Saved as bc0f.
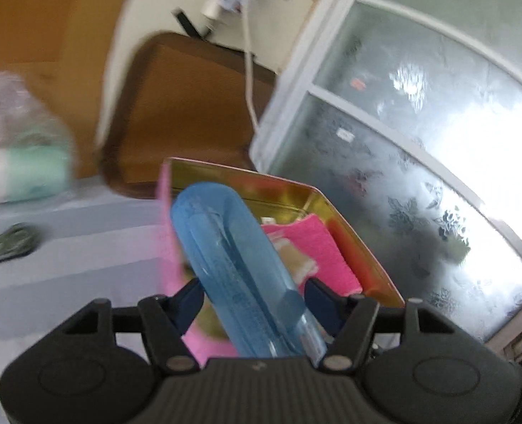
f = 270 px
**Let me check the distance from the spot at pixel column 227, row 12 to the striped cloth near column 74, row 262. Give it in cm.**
roughly 43.9 centimeters

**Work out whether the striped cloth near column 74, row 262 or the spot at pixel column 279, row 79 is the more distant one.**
the spot at pixel column 279, row 79

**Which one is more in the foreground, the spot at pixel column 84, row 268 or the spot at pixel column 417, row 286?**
the spot at pixel column 84, row 268

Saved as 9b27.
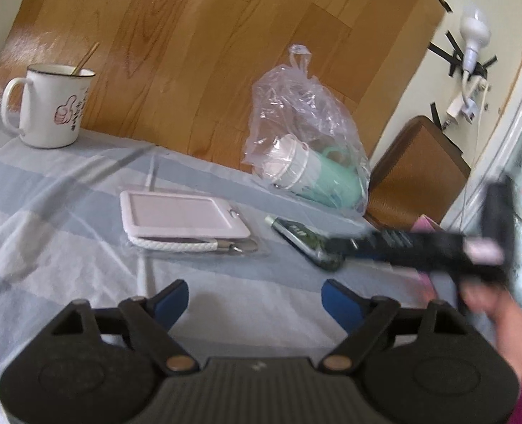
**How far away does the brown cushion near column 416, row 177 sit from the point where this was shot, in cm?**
roughly 54.0 centimeters

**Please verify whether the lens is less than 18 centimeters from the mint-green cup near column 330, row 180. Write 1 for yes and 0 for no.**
0

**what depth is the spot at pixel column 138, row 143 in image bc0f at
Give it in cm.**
roughly 44.2 centimeters

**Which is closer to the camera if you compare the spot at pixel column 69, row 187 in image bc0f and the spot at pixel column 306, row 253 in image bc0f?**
the spot at pixel column 69, row 187 in image bc0f

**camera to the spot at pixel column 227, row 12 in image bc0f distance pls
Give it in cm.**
roughly 35.5 centimeters

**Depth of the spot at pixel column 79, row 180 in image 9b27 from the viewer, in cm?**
roughly 19.2 centimeters

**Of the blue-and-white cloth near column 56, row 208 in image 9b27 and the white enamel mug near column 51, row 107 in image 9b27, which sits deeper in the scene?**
the white enamel mug

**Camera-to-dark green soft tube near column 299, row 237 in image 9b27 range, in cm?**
roughly 26.7 centimeters

